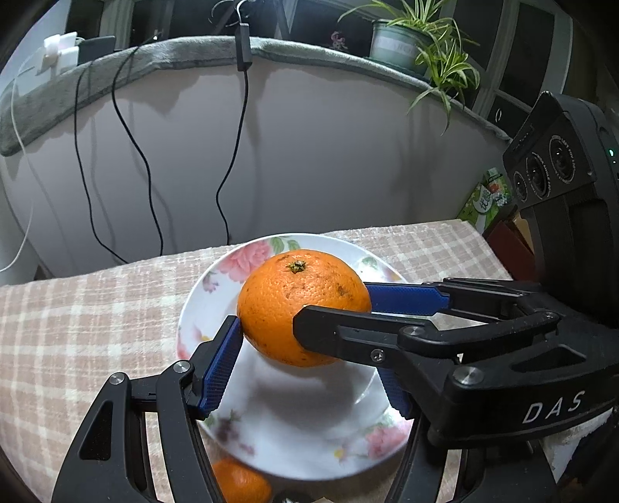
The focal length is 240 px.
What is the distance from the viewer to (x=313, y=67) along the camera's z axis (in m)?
0.251

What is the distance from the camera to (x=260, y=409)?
12.1cm

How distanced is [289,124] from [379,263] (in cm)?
25.0

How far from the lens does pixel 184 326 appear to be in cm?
12.7

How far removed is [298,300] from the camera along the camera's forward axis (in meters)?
0.102

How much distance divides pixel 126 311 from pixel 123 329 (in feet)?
0.055

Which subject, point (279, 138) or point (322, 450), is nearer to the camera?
point (322, 450)

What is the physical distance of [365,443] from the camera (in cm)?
10.4

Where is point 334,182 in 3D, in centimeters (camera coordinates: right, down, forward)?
(5.5, -14.1, 42.9)

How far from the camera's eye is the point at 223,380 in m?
0.084

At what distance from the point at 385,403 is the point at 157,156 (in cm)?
38.3

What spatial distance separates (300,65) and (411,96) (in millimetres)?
215

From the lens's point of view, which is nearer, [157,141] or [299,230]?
[157,141]

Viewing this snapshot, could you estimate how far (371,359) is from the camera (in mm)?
68

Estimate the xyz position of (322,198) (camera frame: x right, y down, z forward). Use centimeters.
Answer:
(3.3, -11.3, 44.9)

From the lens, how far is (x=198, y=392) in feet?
0.208

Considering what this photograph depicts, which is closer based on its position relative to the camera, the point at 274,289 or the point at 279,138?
the point at 274,289

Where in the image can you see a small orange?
(240, 483)
